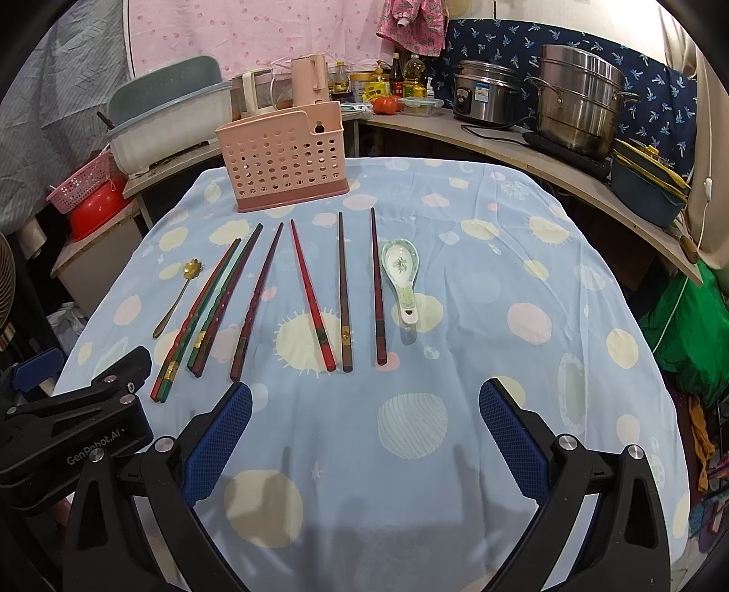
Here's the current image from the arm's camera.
In camera coordinates, the surface at (368,288) has a depth of 26.9 centimetres.
Relative to the surface at (275,445), the ceramic spoon seen at (401,278) is further back by 10.5 centimetres.
Of the pair the surface at (349,270) and the surface at (158,435), the one farther out is the surface at (349,270).
Looking through the camera, the surface at (328,543) is about 12.0 centimetres away.
